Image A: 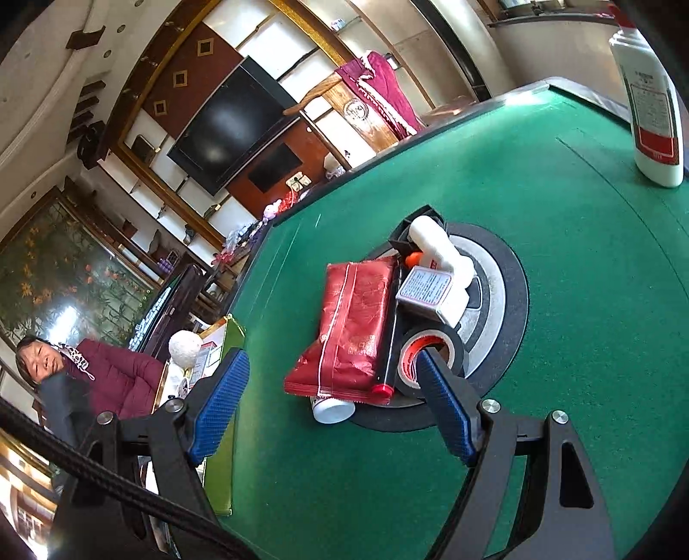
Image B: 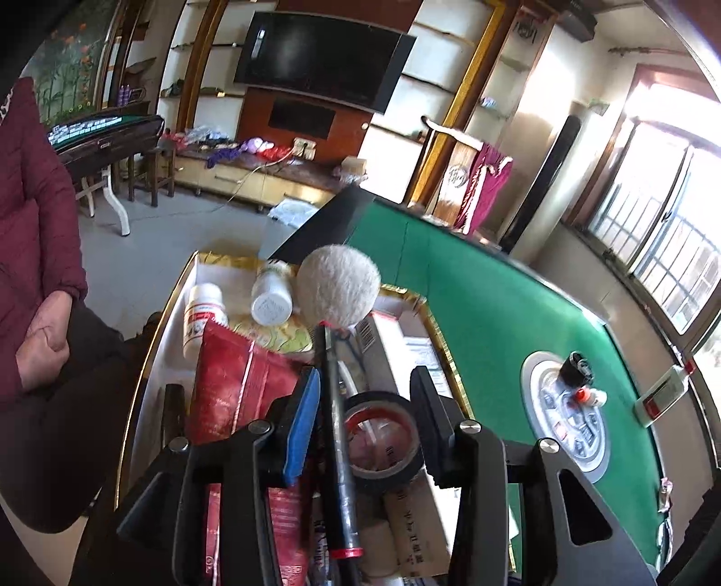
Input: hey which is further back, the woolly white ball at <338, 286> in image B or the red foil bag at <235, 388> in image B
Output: The woolly white ball is farther.
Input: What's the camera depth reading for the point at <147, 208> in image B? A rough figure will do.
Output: Roughly 138 centimeters.
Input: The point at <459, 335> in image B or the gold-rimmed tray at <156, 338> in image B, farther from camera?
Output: That would be the point at <459, 335> in image B.
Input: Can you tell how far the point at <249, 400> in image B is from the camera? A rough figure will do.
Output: The point at <249, 400> in image B sits about 12 centimeters away.
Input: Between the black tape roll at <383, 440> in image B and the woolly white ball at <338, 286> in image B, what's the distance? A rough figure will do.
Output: Somewhere around 10 centimeters.
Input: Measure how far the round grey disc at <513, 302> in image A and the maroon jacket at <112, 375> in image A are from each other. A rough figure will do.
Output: roughly 96 centimeters
